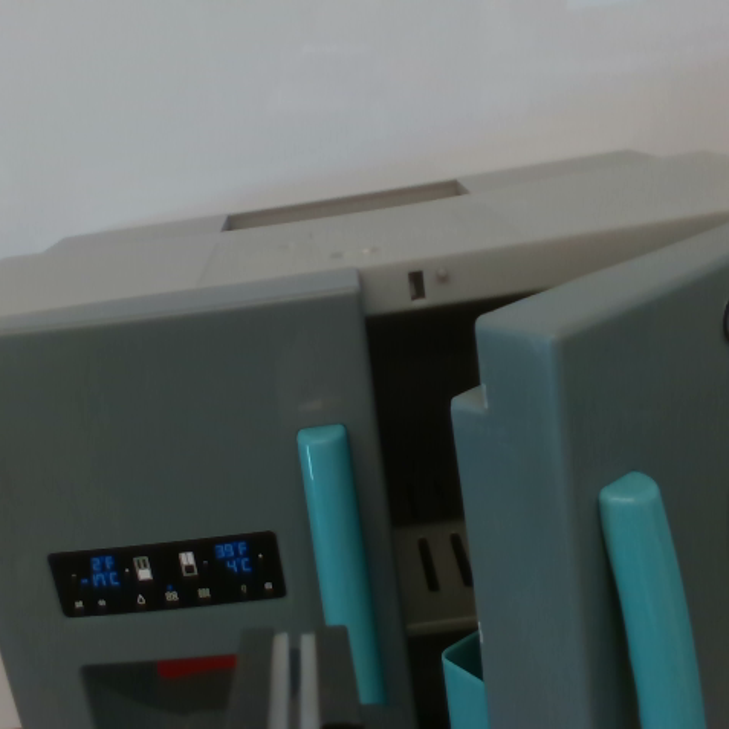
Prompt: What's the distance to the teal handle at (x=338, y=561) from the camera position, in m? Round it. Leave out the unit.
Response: 0.31

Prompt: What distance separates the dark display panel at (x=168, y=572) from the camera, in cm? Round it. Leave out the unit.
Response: 33

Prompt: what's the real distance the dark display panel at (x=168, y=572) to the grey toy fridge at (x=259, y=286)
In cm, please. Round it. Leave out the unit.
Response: 10

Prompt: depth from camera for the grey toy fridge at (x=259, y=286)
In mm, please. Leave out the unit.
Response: 315

